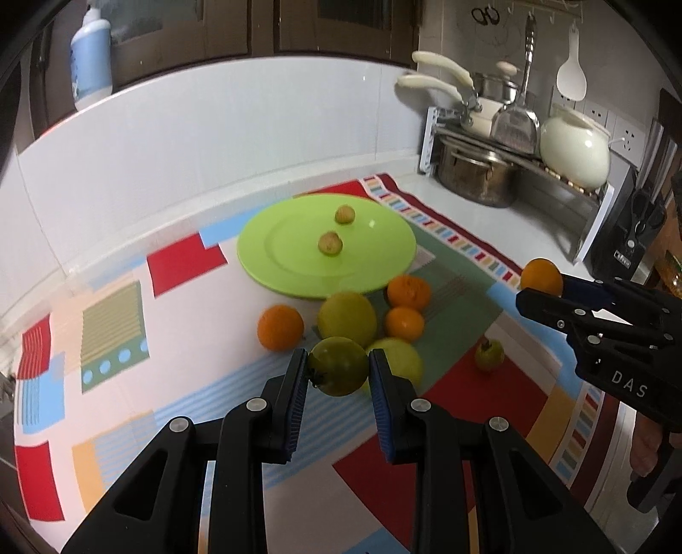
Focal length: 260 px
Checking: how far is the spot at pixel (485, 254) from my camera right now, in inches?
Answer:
13.2 inches
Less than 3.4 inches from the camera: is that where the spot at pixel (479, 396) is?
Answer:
No
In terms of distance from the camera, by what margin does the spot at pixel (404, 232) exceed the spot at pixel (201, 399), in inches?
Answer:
5.7 inches
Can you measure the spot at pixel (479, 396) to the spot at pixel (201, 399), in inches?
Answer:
9.3 inches
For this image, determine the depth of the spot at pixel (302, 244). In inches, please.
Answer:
12.8 inches
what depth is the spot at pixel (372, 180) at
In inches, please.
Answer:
17.7 inches
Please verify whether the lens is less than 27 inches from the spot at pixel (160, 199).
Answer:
Yes
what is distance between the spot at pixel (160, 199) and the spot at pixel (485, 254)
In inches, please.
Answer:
18.4 inches
